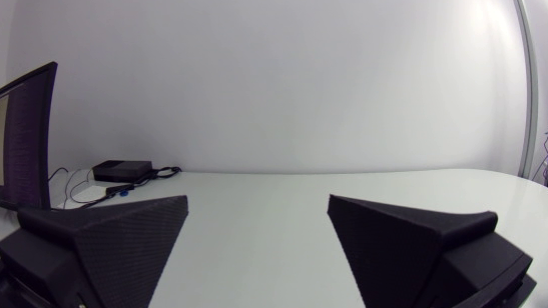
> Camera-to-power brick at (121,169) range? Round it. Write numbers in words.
Seventy centimetres.
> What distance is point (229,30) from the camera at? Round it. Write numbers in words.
Seventy centimetres.
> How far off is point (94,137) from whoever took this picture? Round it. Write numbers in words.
Eighty-four centimetres.
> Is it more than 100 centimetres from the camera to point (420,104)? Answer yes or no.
No.
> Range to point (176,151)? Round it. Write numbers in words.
Eighty-four centimetres.
